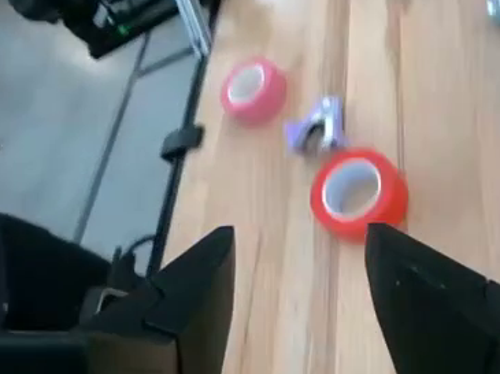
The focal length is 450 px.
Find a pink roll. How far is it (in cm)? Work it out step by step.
Pixel: (252, 89)
Edge pixels: (230, 115), (277, 69)
Size in the image = √((277 − 230)² + (115 − 69)²) = 66 px
Actual size ≈ 6.0 cm
Distance = focal length × actual size ÷ size in the image = 450 × 6.0 ÷ 66 = 40.9 cm
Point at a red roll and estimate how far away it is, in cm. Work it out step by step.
Pixel: (359, 167)
Edge pixels: (327, 229), (391, 165)
Size in the image = √((391 − 327)² + (229 − 165)²) = 91 px
Actual size ≈ 5.8 cm
Distance = focal length × actual size ÷ size in the image = 450 × 5.8 ÷ 91 = 28.7 cm
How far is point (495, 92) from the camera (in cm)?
28.7
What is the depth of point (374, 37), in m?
0.376
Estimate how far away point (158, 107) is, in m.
2.196
